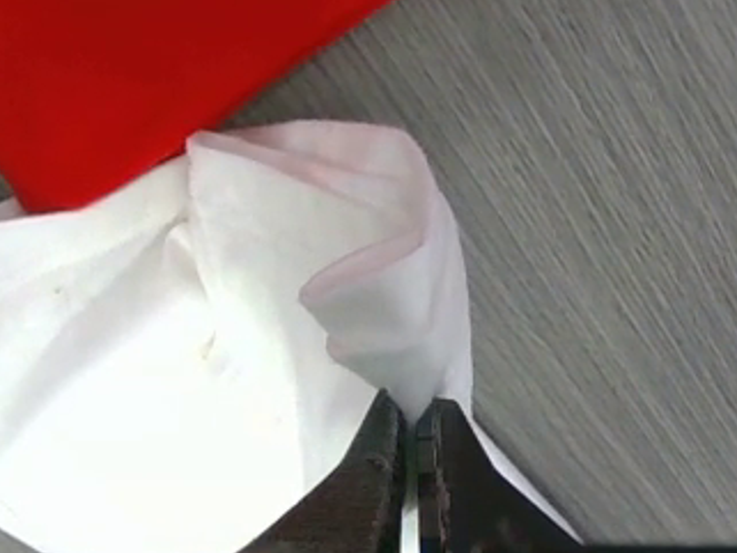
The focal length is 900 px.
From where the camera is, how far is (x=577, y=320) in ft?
0.93

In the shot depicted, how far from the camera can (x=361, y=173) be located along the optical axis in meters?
0.17

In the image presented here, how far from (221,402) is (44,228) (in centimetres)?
6.3

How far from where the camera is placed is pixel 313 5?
0.20 metres

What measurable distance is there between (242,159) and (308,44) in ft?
0.11

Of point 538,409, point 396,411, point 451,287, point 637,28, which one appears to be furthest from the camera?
point 538,409

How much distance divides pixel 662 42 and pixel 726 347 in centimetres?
10.7

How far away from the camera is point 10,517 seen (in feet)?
0.80

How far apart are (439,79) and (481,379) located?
0.09 metres

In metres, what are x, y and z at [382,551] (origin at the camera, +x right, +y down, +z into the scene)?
(0.001, 0.026, 0.086)

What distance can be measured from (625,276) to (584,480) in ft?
0.24

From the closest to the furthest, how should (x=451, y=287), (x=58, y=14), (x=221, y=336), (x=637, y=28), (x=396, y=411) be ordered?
(x=396, y=411) < (x=451, y=287) < (x=58, y=14) < (x=221, y=336) < (x=637, y=28)

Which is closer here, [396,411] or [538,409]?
[396,411]

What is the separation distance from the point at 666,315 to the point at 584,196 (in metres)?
0.05

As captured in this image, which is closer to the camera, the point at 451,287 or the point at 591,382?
the point at 451,287

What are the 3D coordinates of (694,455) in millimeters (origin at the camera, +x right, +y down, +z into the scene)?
(116, 64, 310)

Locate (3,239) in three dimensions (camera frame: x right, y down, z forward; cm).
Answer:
(-8.3, -0.8, 21.3)

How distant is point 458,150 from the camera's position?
0.26 meters

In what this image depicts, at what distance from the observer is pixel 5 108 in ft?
0.65

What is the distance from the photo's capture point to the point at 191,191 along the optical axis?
0.21 metres

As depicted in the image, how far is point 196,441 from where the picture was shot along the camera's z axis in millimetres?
244

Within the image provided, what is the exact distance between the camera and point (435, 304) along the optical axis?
0.16 meters

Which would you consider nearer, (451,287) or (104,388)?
(451,287)
